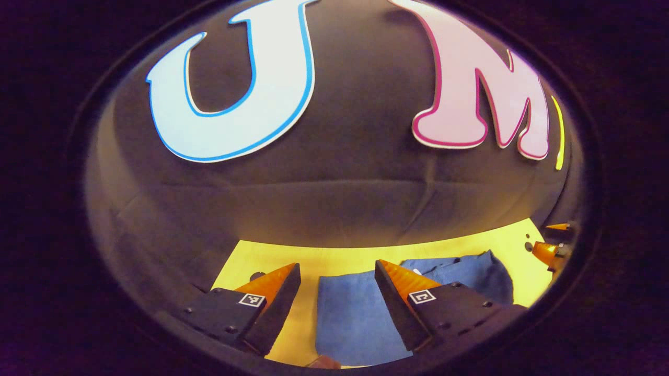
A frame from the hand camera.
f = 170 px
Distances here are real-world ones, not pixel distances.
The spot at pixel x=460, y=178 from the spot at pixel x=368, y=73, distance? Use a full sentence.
Measured point to point, the spot at pixel x=460, y=178 and the spot at pixel x=368, y=73 are 221mm apart.
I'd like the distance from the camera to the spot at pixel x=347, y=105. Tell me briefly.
The depth at the spot at pixel x=347, y=105 is 144mm.
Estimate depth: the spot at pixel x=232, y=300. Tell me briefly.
The depth of the spot at pixel x=232, y=300 is 62mm.
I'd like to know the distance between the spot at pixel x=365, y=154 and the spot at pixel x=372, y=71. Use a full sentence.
As the crow flies, the spot at pixel x=365, y=154 to the spot at pixel x=372, y=71 is 106mm.
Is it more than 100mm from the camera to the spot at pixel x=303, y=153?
Yep.
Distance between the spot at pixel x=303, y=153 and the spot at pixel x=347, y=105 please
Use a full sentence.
The actual distance between the spot at pixel x=303, y=153 and the spot at pixel x=347, y=105 is close to 81mm.
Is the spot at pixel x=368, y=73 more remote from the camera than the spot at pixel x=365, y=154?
Nope.
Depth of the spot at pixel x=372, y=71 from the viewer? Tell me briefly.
The spot at pixel x=372, y=71 sits 116mm from the camera.
